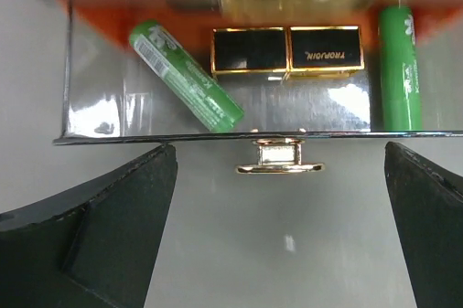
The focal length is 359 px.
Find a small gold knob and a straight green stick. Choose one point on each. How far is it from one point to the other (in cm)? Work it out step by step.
Small gold knob: at (279, 159), depth ≈ 17.4 cm
Straight green stick: at (400, 69), depth ≈ 18.3 cm
Difference in the image plane ≈ 7.6 cm
Depth difference = 18.3 - 17.4 = 0.9 cm
Straight-line distance = √(difference in the image plane² + depth difference²) = √(7.6² + 0.9²) = 7.7 cm
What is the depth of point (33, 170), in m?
0.188
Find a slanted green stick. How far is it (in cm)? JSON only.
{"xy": [185, 73], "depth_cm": 17.7}
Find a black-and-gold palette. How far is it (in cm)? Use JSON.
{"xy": [287, 51], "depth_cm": 18.1}
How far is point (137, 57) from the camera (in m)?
0.200
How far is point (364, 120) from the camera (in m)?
0.205
